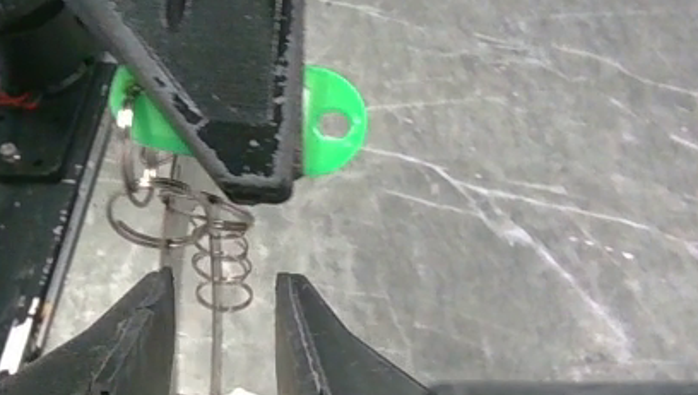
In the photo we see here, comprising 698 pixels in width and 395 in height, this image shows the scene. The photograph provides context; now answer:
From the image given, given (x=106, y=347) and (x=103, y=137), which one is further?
(x=103, y=137)

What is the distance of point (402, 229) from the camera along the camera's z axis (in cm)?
45.0

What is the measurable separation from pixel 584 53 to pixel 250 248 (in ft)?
0.913

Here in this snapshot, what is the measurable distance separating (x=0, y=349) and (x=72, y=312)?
0.044 meters

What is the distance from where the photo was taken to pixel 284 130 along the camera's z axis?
134 mm

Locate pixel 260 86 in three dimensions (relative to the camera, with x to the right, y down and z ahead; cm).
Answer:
(-1.6, -2.0, 13.5)

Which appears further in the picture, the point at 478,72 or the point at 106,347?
the point at 478,72

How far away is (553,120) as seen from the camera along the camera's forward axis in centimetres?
50.5

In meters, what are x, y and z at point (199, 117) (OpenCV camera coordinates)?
(-0.027, -0.015, 0.133)

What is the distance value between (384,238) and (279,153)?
1.034 ft

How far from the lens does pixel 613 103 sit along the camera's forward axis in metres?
0.514

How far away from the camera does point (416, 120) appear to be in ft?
1.657

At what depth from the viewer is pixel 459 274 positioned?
16.96 inches

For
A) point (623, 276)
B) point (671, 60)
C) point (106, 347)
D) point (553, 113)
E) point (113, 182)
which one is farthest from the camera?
point (671, 60)

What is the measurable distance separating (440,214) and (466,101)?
0.099m

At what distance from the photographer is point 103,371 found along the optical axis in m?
0.089

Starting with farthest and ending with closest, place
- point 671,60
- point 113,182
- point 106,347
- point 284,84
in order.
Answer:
point 671,60, point 113,182, point 284,84, point 106,347

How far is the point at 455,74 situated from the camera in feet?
1.745

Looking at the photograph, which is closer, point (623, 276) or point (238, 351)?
point (238, 351)

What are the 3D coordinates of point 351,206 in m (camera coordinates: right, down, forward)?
(0.000, 0.005, 0.460)

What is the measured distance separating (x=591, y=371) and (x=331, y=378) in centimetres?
33.8

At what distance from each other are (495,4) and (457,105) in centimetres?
11.5

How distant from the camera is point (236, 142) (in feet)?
0.435
